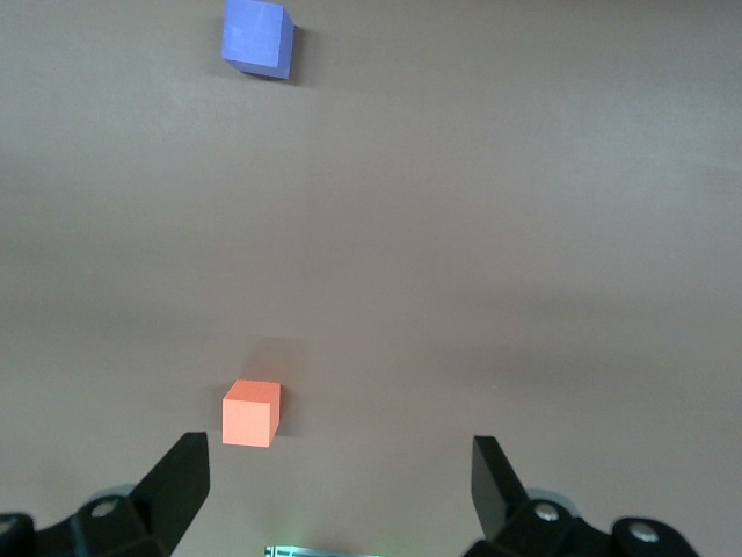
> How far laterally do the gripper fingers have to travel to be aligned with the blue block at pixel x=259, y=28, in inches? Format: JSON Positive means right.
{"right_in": -4.1}
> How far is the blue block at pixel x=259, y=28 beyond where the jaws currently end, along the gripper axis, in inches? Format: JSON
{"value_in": 13.1}
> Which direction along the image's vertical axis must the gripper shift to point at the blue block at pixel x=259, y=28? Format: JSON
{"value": "up"}
